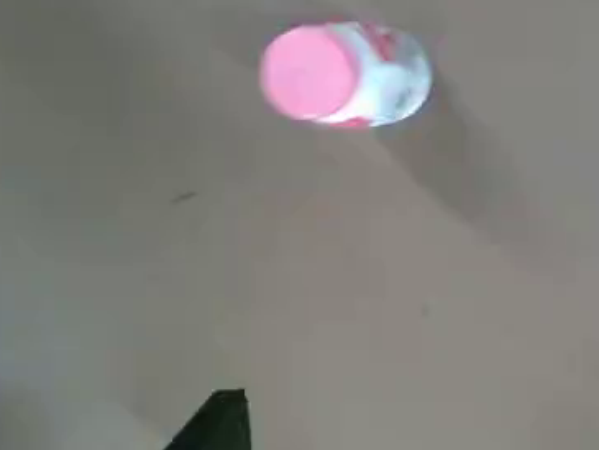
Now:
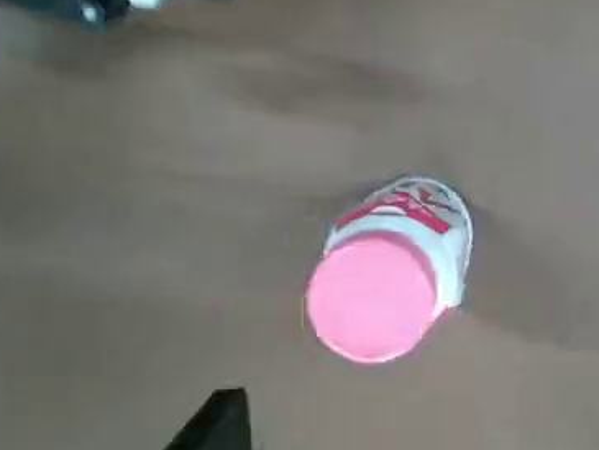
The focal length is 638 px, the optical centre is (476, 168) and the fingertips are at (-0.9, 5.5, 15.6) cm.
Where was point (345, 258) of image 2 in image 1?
[296, 37]
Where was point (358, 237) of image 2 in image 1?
[313, 28]
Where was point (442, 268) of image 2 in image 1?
[370, 80]
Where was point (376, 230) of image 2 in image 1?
[325, 28]
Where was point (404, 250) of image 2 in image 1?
[339, 50]
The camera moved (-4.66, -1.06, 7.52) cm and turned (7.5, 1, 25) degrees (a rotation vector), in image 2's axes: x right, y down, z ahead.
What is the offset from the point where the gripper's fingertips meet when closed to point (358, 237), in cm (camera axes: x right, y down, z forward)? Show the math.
Same point in image 1: (313, 28)
Lens distortion: small
Corrected for the turn = (313, 28) rotated by (-7.5, -1, -25) degrees = (278, 194)
Shift in x = 278 - 358 = -80 px
Pixels from centre = 278 - 476 = -198 px
Depth = (focal length · move right - pixels from centre · move ahead) / shift = (638 · (-4.66) - (-198) · 7.52) / (-80) = (-2973.08 - (-1488.96)) / (-80) = -1484.12 / (-80) = 18.6 cm
Right of the camera = (x - centre x) · depth / focal length = (358 - 476) · 18.6 / 638 = -3.4 cm
Down from the camera = (y - centre y) · depth / focal length = (237 - 168) · 18.6 / 638 = 2.0 cm
Offset = (right, down, depth) - fingertips = (-3.4, 2.0, 18.6) - (-0.9, 5.5, 15.6) = (-2.5, -3.5, 3.0) cm
Would the fingertips close on that exact spot? no
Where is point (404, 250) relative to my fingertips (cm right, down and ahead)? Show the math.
Same point in image 1: (339, 50)
Lens distortion: small
Corrected for the turn = (339, 50) rotated by (-7.5, -1, -25) degrees = (310, 202)
Shift in x = 310 - 404 = -94 px
Pixels from centre = 310 - 476 = -166 px
Depth = (focal length · move right - pixels from centre · move ahead) / shift = (638 · (-4.66) - (-166) · 7.52) / (-94) = (-2973.08 - (-1248.32)) / (-94) = -1724.76 / (-94) = 18.3 cm
Right of the camera = (x - centre x) · depth / focal length = (404 - 476) · 18.3 / 638 = -2.1 cm
Down from the camera = (y - centre y) · depth / focal length = (250 - 168) · 18.3 / 638 = 2.4 cm
Offset = (right, down, depth) - fingertips = (-2.1, 2.4, 18.3) - (-0.9, 5.5, 15.6) = (-1.2, -3.1, 2.7) cm
Would the fingertips close on that exact spot? no
